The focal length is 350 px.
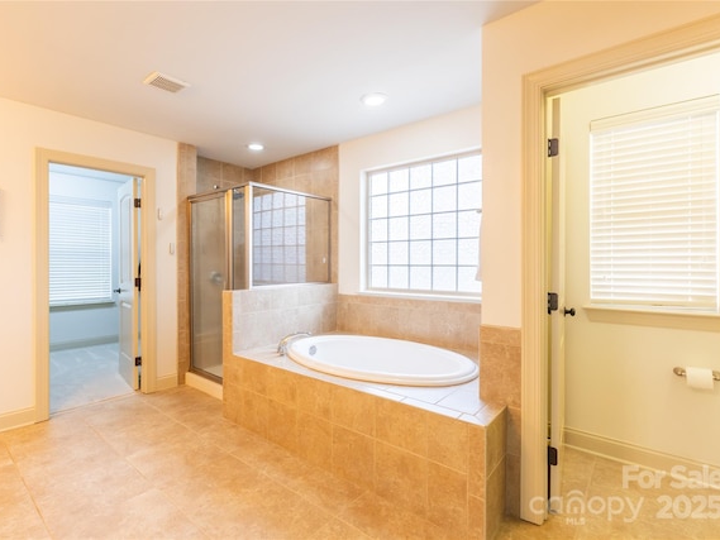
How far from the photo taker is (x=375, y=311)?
3.16 metres

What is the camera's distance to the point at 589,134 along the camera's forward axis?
224cm

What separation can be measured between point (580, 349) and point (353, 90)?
2211 millimetres

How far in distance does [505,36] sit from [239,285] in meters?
2.36

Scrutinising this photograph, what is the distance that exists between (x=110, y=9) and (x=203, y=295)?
2288mm

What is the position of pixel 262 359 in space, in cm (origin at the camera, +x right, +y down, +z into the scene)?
(-68, 62, 242)

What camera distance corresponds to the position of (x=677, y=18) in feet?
4.29

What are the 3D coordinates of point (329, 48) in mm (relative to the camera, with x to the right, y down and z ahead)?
(-165, -1180, 1886)

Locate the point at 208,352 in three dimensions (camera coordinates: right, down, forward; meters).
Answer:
(-1.43, 0.77, 3.28)

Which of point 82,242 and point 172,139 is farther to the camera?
point 82,242

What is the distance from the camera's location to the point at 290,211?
3182 millimetres

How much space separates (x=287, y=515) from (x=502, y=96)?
7.16 ft

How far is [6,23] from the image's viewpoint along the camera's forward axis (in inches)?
64.1

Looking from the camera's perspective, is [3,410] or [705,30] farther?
[3,410]

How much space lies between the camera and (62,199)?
14.7 feet

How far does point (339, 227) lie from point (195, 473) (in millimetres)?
2253

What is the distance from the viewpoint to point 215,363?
10.4ft

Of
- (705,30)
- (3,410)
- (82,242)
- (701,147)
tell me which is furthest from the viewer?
(82,242)

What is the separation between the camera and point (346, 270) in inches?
133

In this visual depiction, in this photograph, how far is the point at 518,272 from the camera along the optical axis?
165cm

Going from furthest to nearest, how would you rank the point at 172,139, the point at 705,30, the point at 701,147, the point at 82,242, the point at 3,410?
the point at 82,242
the point at 172,139
the point at 3,410
the point at 701,147
the point at 705,30

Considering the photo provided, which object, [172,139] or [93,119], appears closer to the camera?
[93,119]

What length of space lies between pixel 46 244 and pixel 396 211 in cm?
275
